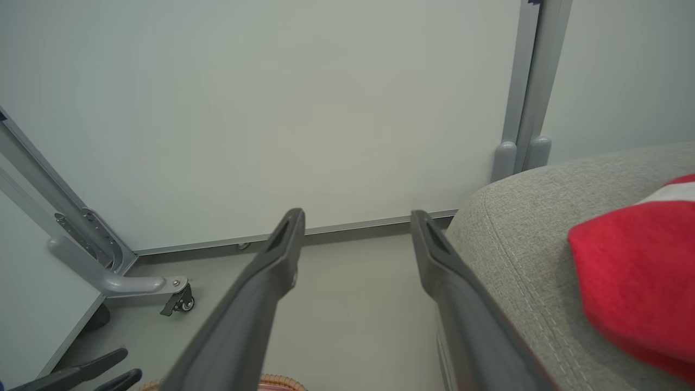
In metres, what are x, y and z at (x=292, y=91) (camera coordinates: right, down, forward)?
(-0.095, -0.178, 0.458)

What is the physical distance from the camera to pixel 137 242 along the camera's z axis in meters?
0.680

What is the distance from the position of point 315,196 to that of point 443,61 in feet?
1.168

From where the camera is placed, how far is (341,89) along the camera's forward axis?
456 millimetres

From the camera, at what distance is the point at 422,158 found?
0.532 metres

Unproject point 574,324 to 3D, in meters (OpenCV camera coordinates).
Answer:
(0.136, 0.078, 0.154)

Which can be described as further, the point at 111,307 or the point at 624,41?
the point at 111,307

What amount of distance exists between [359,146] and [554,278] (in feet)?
1.279

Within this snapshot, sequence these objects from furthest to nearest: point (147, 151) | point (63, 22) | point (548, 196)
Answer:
point (147, 151)
point (63, 22)
point (548, 196)

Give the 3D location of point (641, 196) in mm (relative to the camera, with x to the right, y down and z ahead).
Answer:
(224, 2, 192)

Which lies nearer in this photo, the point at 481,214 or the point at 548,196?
the point at 548,196

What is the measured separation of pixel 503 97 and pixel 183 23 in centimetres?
53.7

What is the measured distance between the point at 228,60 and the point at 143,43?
136 mm

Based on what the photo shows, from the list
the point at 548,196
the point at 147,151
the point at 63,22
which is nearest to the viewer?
the point at 548,196

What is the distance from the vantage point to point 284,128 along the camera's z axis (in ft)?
1.632

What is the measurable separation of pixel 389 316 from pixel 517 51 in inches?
20.25

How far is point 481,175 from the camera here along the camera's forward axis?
0.552 meters

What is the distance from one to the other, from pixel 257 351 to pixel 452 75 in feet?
1.593

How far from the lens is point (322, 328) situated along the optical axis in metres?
0.518

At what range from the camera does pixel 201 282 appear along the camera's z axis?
0.676 meters

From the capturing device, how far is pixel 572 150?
0.515 m

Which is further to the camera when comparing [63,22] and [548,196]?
[63,22]

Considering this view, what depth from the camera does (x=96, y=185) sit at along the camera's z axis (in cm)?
57.7
